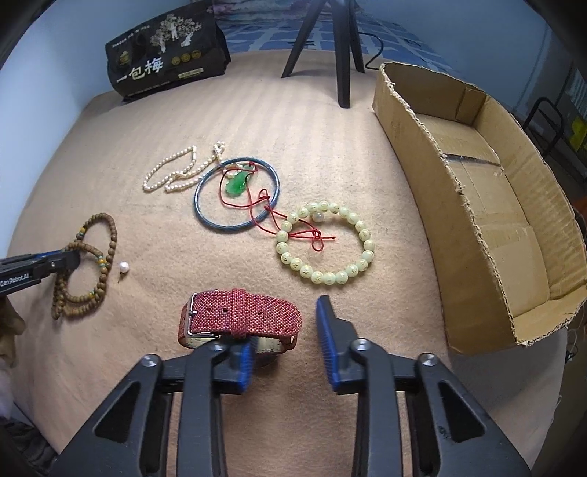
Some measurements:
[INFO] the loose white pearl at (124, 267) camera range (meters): 0.145
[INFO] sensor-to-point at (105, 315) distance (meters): 0.133
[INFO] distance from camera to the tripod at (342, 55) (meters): 0.185
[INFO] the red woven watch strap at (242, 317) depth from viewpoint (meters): 0.083
